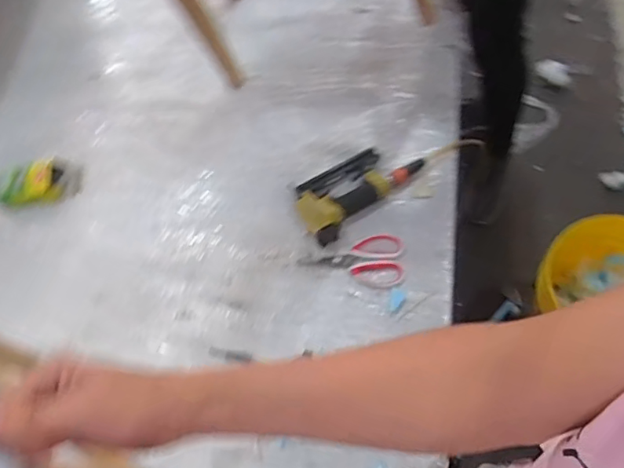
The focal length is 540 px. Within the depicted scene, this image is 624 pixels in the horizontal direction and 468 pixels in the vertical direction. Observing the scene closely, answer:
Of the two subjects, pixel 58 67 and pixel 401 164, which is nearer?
pixel 401 164

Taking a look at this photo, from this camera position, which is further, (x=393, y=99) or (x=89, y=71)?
(x=89, y=71)

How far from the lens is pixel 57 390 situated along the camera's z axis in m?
0.34

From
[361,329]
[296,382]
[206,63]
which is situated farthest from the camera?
[206,63]

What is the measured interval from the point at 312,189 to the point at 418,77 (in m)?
0.35

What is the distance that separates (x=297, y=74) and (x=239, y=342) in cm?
60.5

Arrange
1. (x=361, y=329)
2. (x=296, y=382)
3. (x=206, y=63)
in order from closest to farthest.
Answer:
(x=296, y=382), (x=361, y=329), (x=206, y=63)

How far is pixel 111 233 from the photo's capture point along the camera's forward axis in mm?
1048

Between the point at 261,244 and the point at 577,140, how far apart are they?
123.1 cm

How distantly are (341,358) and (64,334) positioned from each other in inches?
29.07

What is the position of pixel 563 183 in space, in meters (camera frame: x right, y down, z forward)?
(0.784, -0.158, 1.656)

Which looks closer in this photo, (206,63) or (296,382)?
(296,382)

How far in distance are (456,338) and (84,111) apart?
105.1cm

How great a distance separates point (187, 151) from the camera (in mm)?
1081

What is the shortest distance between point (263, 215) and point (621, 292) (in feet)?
2.49

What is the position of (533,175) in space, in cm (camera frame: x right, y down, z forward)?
(70.1, -18.5, 168.9)

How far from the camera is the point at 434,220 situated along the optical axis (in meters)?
0.98

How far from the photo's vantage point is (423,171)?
1.01 meters

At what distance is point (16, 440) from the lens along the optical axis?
0.31 m

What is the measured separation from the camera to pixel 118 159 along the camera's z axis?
108.8cm

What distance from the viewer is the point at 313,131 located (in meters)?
1.10

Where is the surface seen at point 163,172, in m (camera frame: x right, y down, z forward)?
(-0.290, -0.121, 1.080)

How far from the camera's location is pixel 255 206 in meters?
1.04
